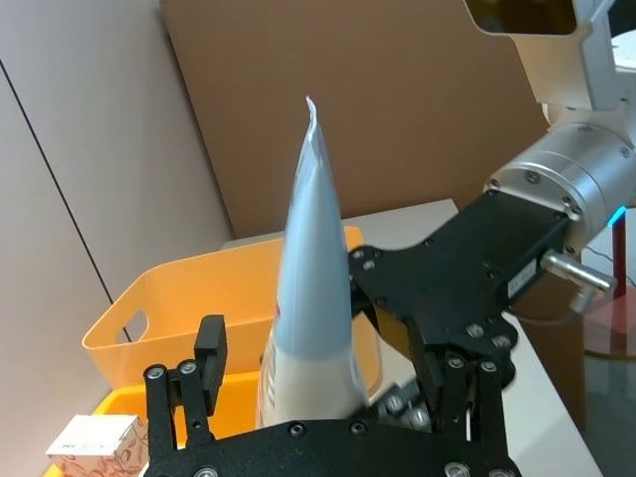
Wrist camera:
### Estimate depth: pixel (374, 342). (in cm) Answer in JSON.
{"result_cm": 43}

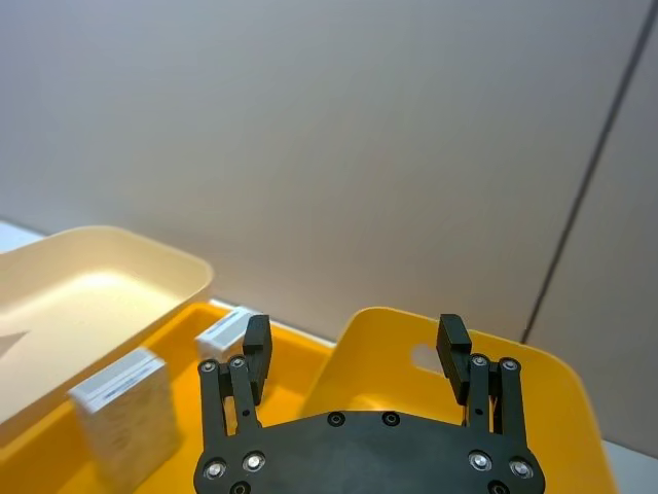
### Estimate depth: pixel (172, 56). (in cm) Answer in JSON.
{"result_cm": 46}

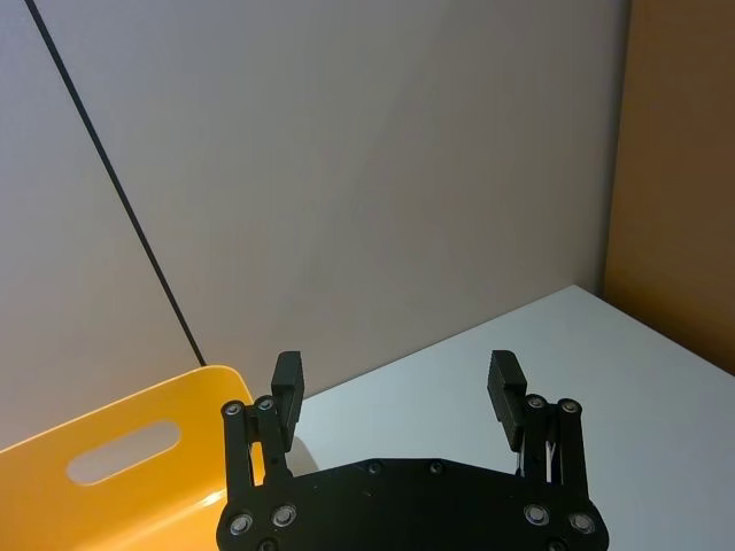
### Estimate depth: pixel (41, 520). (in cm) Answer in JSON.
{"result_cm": 33}

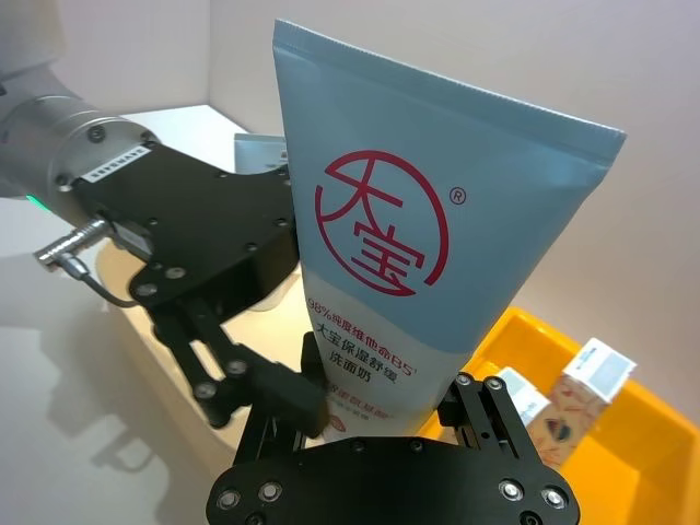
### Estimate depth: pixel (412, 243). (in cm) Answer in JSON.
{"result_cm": 10}

